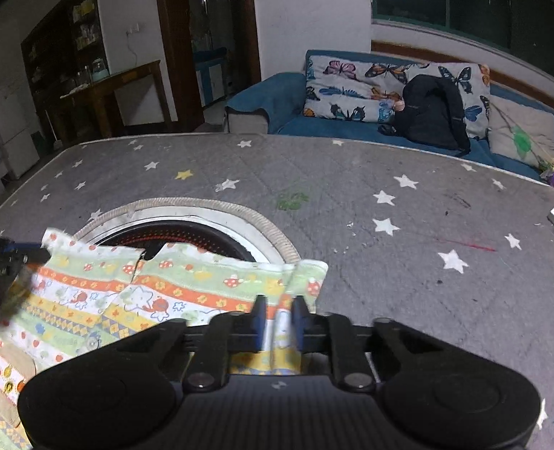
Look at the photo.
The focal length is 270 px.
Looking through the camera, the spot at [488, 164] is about 0.96 m away.
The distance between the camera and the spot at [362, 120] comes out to 1.30 m.
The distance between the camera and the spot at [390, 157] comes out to 0.33 m.
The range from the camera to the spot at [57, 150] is 2.82 m.
